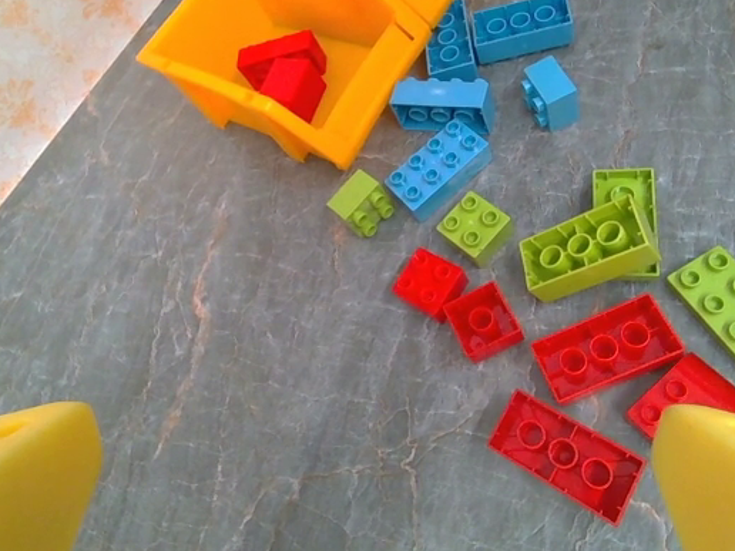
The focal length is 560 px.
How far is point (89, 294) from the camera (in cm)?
43.9
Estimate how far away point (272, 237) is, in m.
0.399
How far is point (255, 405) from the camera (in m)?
0.348
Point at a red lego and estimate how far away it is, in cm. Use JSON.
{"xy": [579, 462], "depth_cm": 25.9}
